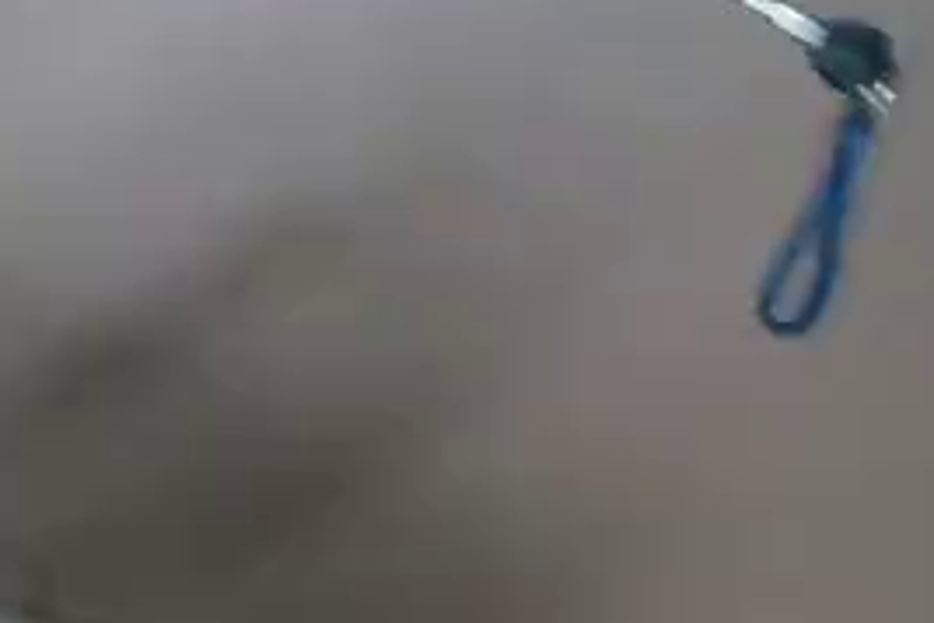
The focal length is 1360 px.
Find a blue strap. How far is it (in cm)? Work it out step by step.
Position in the image: (813, 246)
Opposite edges: (774, 333), (877, 127)
Size in the image = √((877 - 774)² + (333 - 127)²) = 230 px
True size ≈ 9.4 cm
Depth = focal length · true size / size in the image = 1360 · 9.4 / 230 = 55.6 cm
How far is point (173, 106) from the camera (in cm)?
53.1
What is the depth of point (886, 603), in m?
0.592
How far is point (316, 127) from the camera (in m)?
0.535
